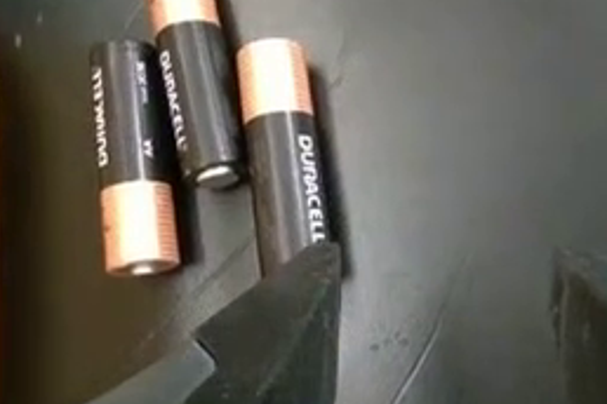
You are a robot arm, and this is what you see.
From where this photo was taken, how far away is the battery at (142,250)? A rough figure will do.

Approximately 15 centimetres

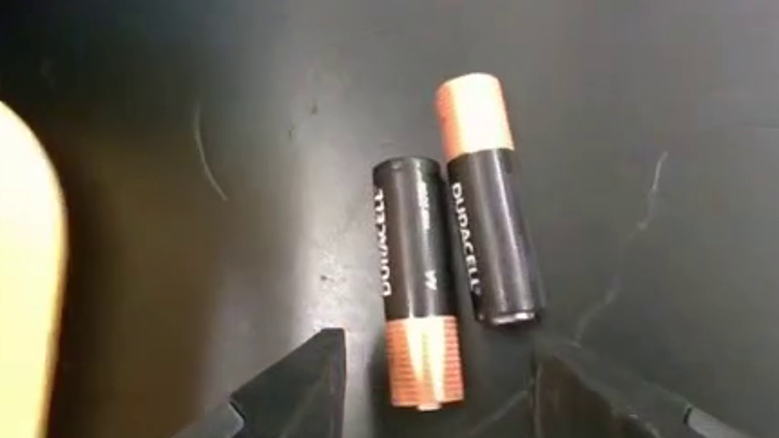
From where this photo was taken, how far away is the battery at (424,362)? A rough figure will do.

Approximately 11 centimetres

